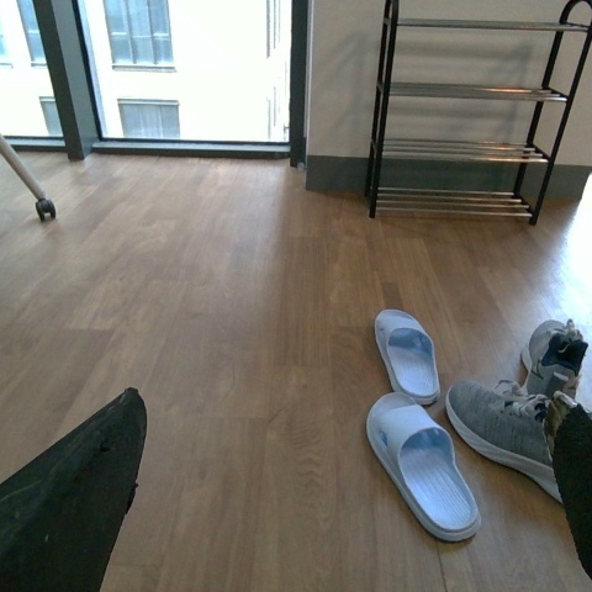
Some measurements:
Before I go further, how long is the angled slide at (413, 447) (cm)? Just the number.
22.6
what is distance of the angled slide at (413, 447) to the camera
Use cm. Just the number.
69.6
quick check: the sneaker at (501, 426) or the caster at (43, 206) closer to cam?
sneaker
